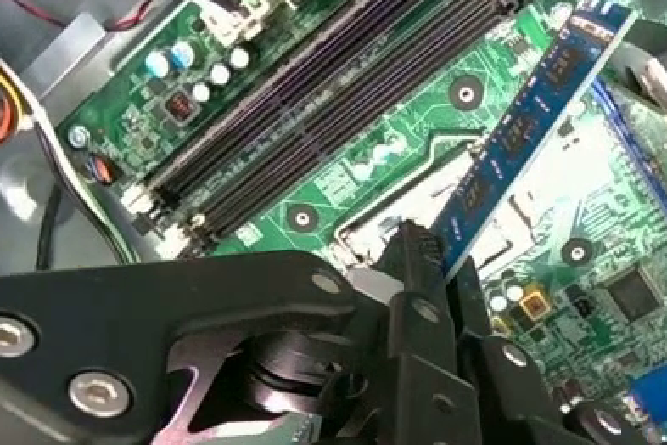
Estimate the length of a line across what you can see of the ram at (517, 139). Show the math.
Actual size ≈ 6.2 cm
Edge pixels: (445, 244), (611, 4)
Apparent size = √((611 − 445)² + (244 − 4)²) = 292 px
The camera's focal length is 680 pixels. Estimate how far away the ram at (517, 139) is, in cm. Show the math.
Depth = focal length × actual size / apparent size = 680 × 6.2 / 292 = 14.4 cm
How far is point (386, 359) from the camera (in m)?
0.107
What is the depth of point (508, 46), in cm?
22.4
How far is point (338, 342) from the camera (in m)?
0.114
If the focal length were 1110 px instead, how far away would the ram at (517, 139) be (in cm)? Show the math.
Depth = focal length × actual size / apparent size = 1110 × 6.2 / 292 = 23.6 cm
